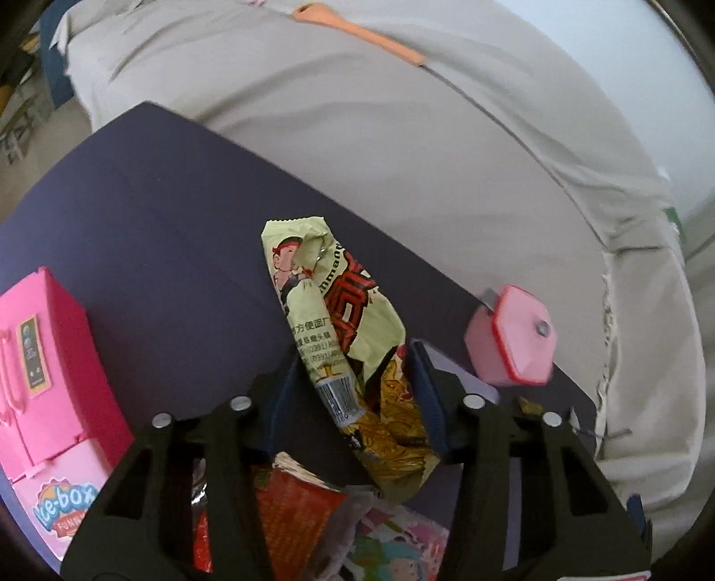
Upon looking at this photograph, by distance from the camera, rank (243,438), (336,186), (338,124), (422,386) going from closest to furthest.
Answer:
(243,438) → (422,386) → (336,186) → (338,124)

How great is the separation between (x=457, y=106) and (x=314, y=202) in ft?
1.39

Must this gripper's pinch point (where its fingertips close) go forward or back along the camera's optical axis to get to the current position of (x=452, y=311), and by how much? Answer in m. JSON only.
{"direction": "forward", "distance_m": 0.044}

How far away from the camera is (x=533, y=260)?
28.9cm

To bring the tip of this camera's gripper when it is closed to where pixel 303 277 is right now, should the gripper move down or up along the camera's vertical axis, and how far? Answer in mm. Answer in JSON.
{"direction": "up", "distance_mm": 38}

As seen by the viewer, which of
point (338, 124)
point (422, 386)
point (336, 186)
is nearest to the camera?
point (422, 386)

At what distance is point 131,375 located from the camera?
9.2 centimetres

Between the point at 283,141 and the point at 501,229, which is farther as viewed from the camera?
the point at 501,229

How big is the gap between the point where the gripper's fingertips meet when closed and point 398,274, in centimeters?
6.5

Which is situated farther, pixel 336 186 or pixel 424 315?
pixel 336 186

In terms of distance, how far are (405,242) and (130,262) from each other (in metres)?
0.20

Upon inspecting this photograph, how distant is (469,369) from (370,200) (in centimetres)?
16.2

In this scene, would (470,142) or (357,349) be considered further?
(470,142)

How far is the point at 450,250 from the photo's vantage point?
0.804 feet

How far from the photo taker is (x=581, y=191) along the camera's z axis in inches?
18.68

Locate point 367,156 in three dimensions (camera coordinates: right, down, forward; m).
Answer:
(0.013, -0.132, 0.259)

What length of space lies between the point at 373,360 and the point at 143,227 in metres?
0.15

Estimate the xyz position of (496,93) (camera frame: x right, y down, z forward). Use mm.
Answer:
(330, -448, 457)

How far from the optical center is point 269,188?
16.4 cm

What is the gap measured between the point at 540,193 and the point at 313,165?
1.304 ft

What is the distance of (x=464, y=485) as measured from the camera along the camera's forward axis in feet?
0.16

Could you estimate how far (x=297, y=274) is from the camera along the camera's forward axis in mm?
118

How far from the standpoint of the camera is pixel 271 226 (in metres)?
0.13

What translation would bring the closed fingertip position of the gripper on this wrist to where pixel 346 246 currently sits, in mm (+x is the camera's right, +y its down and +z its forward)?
(-4, -59, 35)

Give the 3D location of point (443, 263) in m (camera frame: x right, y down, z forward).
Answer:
(0.080, -0.020, 0.236)

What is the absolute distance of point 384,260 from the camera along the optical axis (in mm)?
171

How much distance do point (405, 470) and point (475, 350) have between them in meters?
0.09
